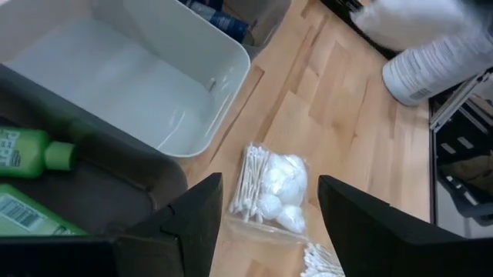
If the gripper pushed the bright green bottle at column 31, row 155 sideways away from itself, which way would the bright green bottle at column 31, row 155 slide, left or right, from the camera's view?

left

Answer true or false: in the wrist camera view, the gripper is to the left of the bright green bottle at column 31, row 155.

false

